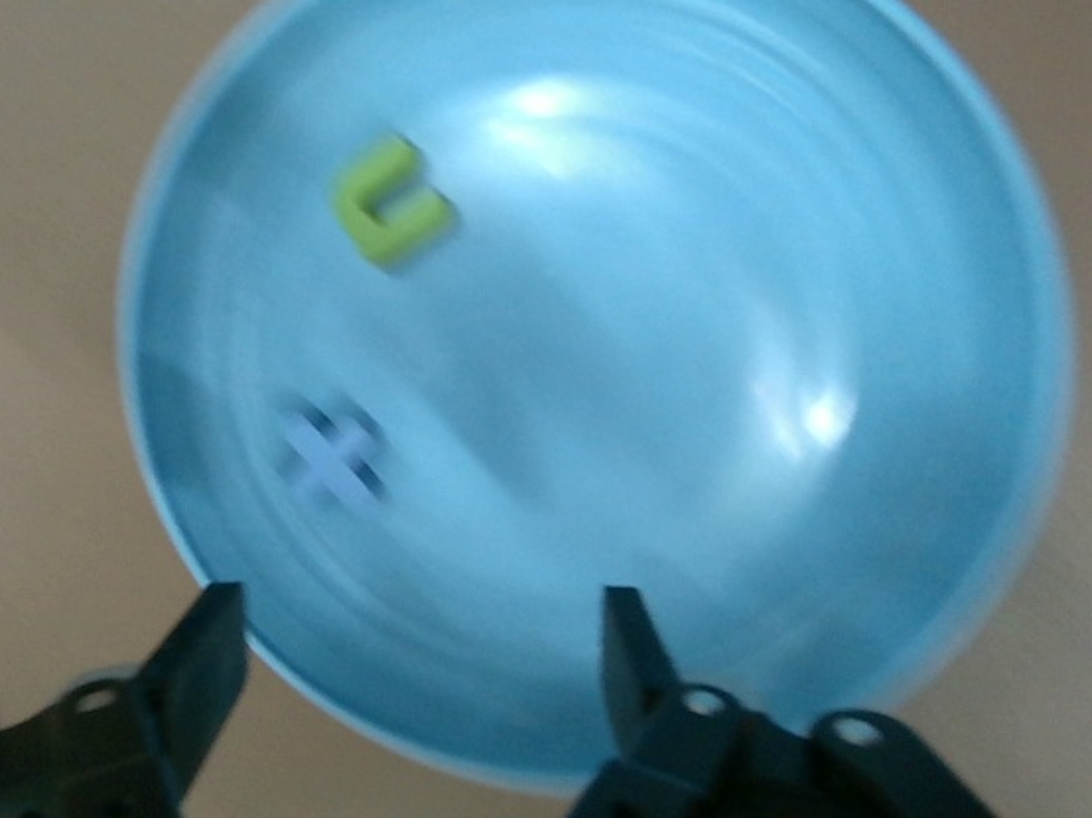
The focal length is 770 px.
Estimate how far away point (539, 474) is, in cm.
19.2
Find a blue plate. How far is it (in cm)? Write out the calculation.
Pixel: (720, 265)
Opposite edges: (138, 447), (1045, 206)
Apparent size = √((1045 − 138)² + (447 − 206)²) = 938 px
Physical size ≈ 19.6 cm
Distance = focal length × physical size / apparent size = 770 × 19.6 / 938 = 16.1 cm
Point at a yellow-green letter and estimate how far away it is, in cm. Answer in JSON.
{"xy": [361, 215], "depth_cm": 17.7}
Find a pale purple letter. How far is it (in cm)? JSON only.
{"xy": [334, 452], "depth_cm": 19.6}
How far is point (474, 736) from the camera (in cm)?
19.5
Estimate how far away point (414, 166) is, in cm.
17.6
